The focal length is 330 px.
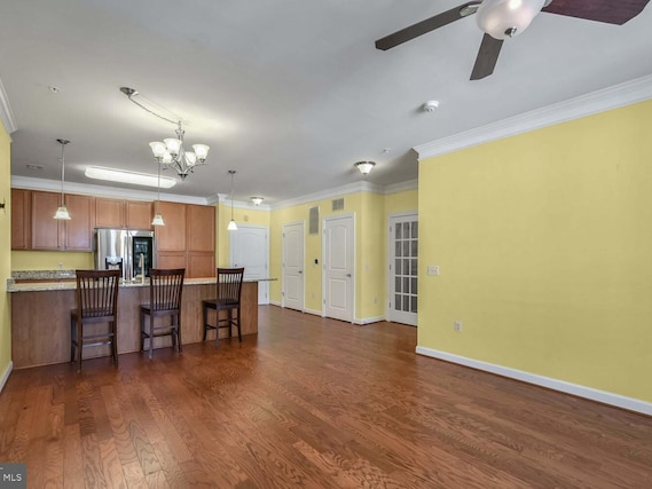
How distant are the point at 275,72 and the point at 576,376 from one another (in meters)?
3.59

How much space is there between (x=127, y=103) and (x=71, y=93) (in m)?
0.40

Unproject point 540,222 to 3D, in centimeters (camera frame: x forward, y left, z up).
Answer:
(321, -204, 21)

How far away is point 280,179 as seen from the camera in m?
5.54

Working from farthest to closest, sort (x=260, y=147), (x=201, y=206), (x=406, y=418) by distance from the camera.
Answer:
(x=201, y=206)
(x=260, y=147)
(x=406, y=418)

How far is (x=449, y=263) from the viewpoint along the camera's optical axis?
3.86 metres

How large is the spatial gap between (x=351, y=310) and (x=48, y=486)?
4.71 m

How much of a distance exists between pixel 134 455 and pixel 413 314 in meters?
4.64

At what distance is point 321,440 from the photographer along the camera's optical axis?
217 centimetres

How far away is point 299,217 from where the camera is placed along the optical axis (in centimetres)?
722

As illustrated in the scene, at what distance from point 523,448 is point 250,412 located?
1.90m

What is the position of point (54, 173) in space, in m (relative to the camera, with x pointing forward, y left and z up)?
(5.04, 4.33, 1.13)

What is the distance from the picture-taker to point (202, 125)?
10.8 ft

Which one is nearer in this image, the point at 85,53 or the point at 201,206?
the point at 85,53

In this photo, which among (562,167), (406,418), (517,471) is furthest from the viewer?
(562,167)

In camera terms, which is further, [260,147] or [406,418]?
[260,147]

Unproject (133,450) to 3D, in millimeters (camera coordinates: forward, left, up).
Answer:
(2000, 1205, -1289)

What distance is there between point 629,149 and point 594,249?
85cm

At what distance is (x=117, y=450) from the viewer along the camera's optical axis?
1993 mm

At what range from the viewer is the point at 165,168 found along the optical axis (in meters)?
4.76

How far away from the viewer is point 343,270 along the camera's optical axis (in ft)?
20.2

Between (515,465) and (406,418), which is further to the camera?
(406,418)

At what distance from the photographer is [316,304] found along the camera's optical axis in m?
6.74
